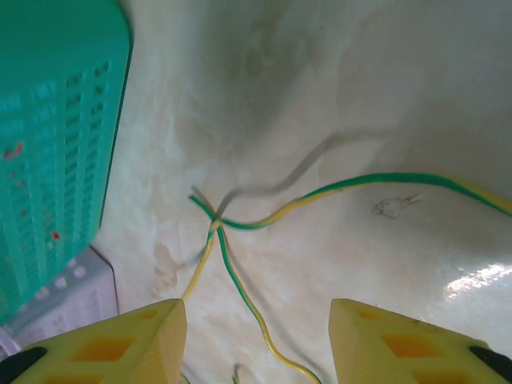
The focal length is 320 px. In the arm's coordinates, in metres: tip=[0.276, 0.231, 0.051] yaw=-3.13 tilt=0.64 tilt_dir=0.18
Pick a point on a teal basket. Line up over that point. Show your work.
Teal basket: at (56, 144)
Going straight down, the gripper lands at: (323, 238)
Error right in the picture ~ -0.108 m
Error up in the picture ~ 0.028 m
Picture right, in the arm's axes = (cos(yaw), sin(yaw)) = (cos(-3.13), sin(-3.13)) = (-1.000, -0.012)
Picture up, in the arm's axes = (-sin(yaw), cos(yaw)) = (0.012, -1.000)
Move = error right * picture right + error up * picture up = -0.108 * (-1.000, -0.012) + 0.028 * (0.012, -1.000) = (0.108, -0.027) m
Goal = tip + move = (0.276, 0.231) + (0.108, -0.027) = (0.384, 0.204) m
Length of the move = sqrt(0.108**2 + (-0.027)**2) = 0.111 m
Lined up to begin with (within 0.02 m)? 0.111 >= 0.02, so no
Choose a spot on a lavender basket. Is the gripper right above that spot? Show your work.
Lavender basket: at (65, 297)
Going straight down, the gripper lands at: (323, 238)
Error right in the picture ~ -0.182 m
Error up in the picture ~ -0.116 m
Picture right, in the arm's axes = (cos(yaw), sin(yaw)) = (cos(-3.13), sin(-3.13)) = (-1.000, -0.012)
Picture up, in the arm's axes = (-sin(yaw), cos(yaw)) = (0.012, -1.000)
Move = error right * picture right + error up * picture up = -0.182 * (-1.000, -0.012) + (-0.116) * (0.012, -1.000) = (0.181, 0.118) m
Goal = tip + move = (0.276, 0.231) + (0.181, 0.118) = (0.457, 0.349) m
Length of the move = sqrt(0.181**2 + 0.118**2) = 0.216 m
Lined up (within 0.02 m)? 0.216 >= 0.02, so no
